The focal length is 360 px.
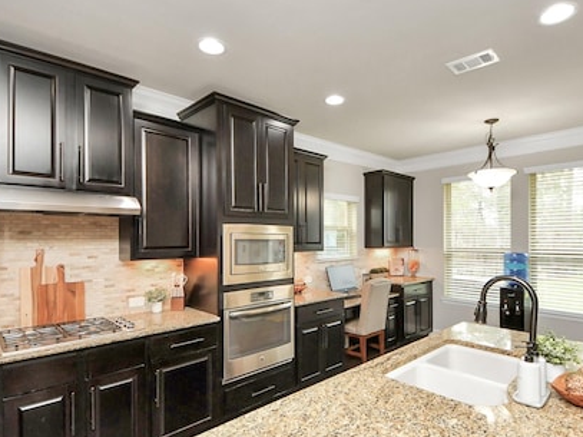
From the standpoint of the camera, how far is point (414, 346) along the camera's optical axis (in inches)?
76.8

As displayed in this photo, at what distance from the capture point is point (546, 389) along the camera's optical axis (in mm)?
1275

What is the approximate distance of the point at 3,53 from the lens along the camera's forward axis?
86.9 inches

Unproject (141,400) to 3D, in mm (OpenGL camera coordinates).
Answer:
(-989, -1210, -2345)

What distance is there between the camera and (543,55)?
8.19 ft

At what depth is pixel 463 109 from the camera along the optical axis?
3557mm

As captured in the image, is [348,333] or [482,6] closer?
[482,6]

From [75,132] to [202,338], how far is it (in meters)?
1.64

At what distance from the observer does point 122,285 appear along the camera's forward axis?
9.55 ft

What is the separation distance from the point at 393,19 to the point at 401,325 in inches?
149

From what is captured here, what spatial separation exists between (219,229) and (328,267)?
2.25 m

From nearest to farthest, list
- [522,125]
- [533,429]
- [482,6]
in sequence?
[533,429] → [482,6] → [522,125]

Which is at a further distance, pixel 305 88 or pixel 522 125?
pixel 522 125

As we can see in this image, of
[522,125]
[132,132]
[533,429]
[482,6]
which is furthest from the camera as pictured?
[522,125]

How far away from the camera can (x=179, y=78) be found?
289 centimetres

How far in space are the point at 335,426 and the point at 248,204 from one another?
2126 millimetres

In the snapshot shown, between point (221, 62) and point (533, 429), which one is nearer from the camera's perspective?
point (533, 429)

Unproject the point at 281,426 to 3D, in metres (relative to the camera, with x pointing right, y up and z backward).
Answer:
(-0.03, -0.67, -1.12)

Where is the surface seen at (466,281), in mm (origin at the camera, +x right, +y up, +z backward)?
(2545, -934, -5121)

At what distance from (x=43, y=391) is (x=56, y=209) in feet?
3.44

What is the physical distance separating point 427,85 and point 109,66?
2.44m

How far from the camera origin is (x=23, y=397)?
1949mm

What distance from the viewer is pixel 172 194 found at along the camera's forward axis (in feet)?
9.51
